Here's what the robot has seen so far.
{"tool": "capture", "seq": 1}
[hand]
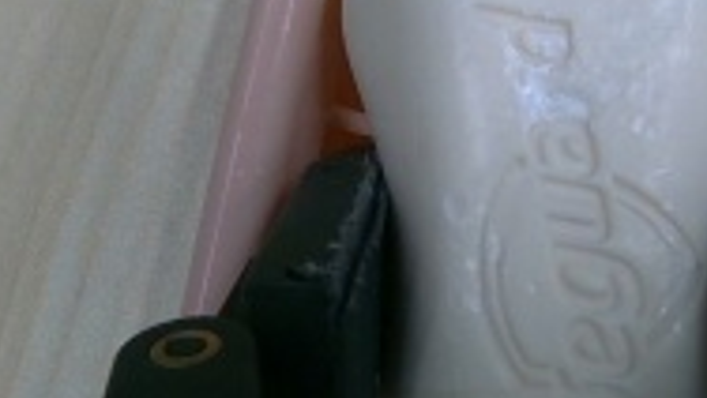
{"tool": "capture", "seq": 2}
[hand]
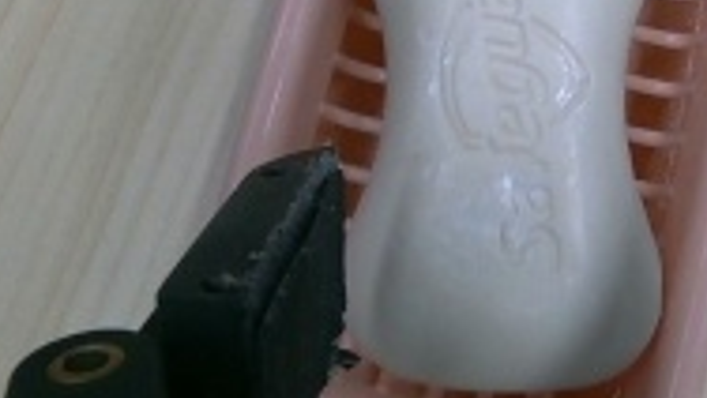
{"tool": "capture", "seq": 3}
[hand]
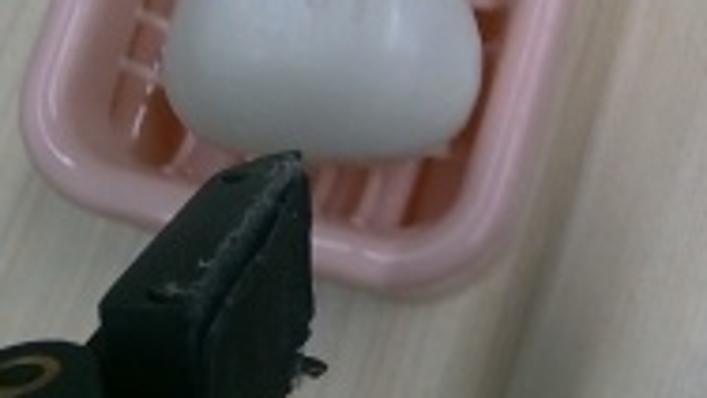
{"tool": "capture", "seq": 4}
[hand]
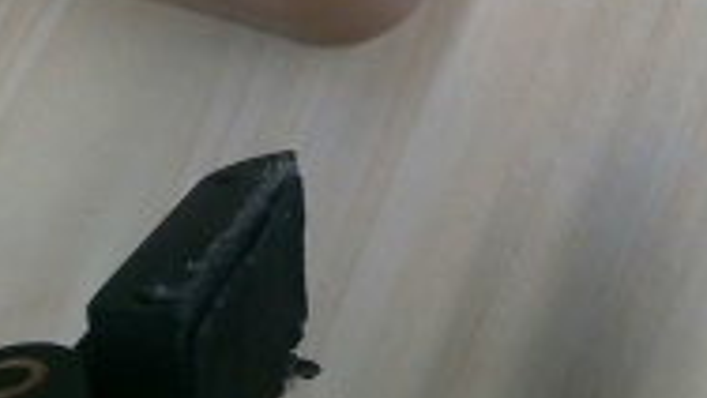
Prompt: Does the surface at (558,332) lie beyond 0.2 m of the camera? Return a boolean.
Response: False

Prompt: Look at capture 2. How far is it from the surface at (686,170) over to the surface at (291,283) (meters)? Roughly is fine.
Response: 0.08 m.

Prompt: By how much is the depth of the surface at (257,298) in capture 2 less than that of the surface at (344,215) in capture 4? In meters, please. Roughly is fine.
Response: 0.08 m.

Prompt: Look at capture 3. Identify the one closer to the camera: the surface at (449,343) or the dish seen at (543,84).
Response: The dish seen at (543,84).

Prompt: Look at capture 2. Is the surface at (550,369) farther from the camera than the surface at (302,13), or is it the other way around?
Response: The surface at (302,13).

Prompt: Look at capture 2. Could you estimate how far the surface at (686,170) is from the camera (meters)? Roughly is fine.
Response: 0.13 m.

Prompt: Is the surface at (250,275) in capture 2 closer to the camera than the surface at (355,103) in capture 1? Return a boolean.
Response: True

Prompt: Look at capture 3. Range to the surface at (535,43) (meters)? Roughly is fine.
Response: 0.13 m.

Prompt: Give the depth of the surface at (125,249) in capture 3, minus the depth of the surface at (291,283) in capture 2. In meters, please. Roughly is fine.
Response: 0.09 m.

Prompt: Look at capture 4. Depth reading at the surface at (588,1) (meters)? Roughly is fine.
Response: 0.15 m.

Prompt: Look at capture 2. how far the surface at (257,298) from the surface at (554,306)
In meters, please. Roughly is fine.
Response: 0.06 m.

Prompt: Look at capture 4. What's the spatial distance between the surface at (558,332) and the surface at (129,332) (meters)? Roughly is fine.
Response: 0.09 m.

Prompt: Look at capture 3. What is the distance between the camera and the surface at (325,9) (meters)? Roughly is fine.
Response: 0.12 m.

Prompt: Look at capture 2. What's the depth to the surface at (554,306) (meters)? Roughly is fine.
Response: 0.12 m.

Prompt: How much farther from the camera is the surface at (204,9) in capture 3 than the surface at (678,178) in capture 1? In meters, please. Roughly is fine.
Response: 0.06 m.

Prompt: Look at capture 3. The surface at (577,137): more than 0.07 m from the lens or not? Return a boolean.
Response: True

